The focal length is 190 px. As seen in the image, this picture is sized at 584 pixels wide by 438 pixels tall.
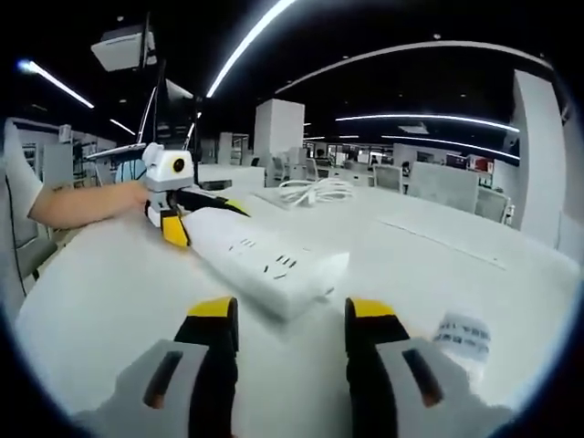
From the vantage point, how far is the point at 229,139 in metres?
5.09

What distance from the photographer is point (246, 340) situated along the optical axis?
0.335 ft

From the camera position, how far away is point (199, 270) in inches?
6.83

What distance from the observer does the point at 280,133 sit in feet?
12.26

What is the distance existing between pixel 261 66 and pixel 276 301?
3969mm

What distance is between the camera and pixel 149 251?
7.61 inches

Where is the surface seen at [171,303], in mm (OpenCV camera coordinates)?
(-96, 68, 121)

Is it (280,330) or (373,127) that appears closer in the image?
(280,330)

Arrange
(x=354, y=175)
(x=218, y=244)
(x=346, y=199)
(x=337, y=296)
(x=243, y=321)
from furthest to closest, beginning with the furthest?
1. (x=354, y=175)
2. (x=346, y=199)
3. (x=218, y=244)
4. (x=337, y=296)
5. (x=243, y=321)

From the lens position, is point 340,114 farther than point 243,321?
Yes

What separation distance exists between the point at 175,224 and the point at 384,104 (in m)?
4.78

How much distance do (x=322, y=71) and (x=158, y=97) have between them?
10.686 feet

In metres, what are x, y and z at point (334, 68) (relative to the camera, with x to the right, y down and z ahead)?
(0.781, -2.725, 2.669)

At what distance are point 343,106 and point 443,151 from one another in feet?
9.05

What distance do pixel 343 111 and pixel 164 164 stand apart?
5.18 metres

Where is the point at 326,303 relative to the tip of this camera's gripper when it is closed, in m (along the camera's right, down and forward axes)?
(0.016, 0.012, 0.014)

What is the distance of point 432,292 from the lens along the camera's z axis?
14.3 cm

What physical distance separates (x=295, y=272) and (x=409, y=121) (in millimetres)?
5263

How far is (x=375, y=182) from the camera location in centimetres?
235.0

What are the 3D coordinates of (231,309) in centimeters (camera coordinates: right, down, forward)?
(-3.2, 4.8, 9.1)

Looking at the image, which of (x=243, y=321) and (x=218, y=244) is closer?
(x=243, y=321)

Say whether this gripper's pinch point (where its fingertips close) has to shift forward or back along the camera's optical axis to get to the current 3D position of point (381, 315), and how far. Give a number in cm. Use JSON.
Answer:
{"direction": "back", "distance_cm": 4.4}

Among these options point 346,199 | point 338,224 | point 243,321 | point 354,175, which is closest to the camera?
point 243,321

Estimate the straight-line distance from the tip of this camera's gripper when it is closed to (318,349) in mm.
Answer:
40

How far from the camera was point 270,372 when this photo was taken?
80mm

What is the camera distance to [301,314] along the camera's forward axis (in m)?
0.13

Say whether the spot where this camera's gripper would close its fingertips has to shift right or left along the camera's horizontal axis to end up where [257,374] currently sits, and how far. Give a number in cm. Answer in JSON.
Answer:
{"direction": "left", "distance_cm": 3.0}
